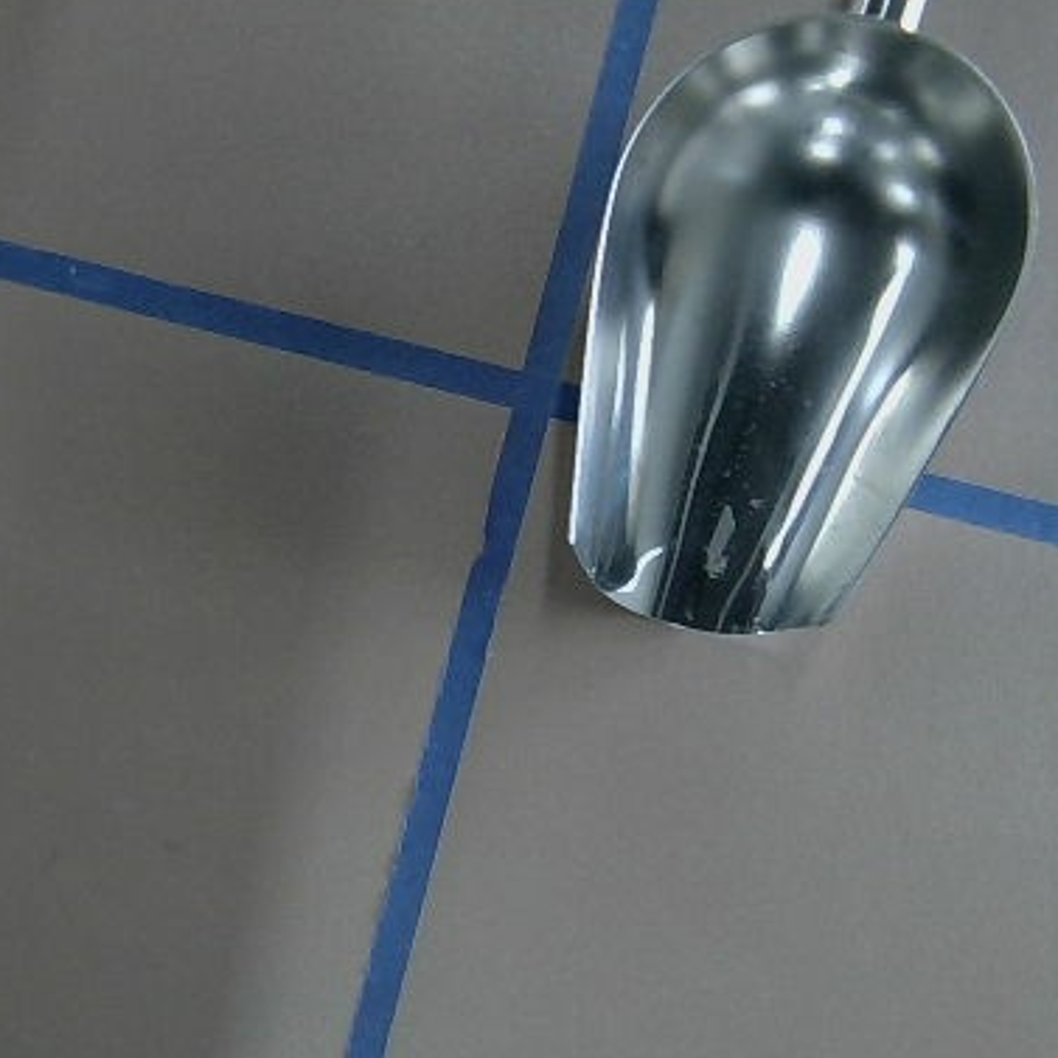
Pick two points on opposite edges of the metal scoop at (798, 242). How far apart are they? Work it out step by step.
Real size ≈ 9.4 cm
Edges: (609, 193), (1011, 298)
Size in the image = sqrt((1011 - 609)^2 + (298 - 193)^2) = 415 px
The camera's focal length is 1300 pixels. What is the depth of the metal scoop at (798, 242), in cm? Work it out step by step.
Depth = focal length * real size / size in the image = 1300 * 9.4 / 415 = 29.4 cm
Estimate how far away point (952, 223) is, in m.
0.295
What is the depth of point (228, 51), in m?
0.338
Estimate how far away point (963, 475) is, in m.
0.333
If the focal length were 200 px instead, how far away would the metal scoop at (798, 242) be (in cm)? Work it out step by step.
Depth = focal length * real size / size in the image = 200 * 9.4 / 415 = 4.5 cm
